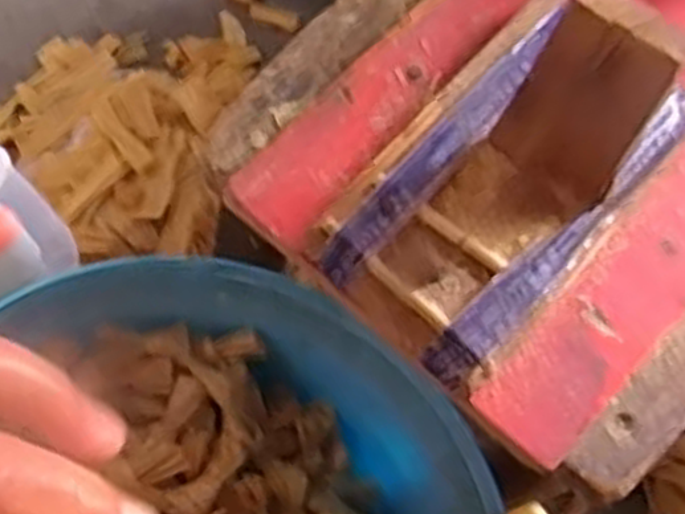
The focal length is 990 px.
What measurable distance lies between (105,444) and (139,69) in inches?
27.70

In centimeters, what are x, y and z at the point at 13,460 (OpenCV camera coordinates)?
(-7.3, 4.5, 21.0)

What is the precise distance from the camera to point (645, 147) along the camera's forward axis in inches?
16.60

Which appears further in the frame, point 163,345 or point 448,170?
point 163,345

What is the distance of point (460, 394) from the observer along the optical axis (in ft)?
1.254

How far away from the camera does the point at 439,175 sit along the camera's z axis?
1.291 feet

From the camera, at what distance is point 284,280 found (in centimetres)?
47.8

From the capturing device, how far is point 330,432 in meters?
0.565

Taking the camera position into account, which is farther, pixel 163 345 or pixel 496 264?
pixel 163 345

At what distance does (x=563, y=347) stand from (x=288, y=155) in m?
0.133

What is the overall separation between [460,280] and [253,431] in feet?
0.625

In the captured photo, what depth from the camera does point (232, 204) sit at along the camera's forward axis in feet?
1.323

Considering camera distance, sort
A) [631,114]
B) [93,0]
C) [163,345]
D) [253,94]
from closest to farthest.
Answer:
1. [631,114]
2. [253,94]
3. [163,345]
4. [93,0]

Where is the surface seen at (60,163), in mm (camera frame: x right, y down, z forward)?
(-232, -77, 793)

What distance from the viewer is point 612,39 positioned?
35.6cm

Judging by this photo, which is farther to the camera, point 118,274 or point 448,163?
point 118,274

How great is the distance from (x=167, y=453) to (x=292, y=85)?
20.5 centimetres

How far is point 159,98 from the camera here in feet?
2.857

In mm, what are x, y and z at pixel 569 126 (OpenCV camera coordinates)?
(80, -47, 381)

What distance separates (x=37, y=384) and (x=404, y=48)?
265mm

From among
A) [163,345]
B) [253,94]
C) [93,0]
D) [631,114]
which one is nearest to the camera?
[631,114]

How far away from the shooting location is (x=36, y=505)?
8.37 inches

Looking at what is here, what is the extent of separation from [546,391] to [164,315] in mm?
209
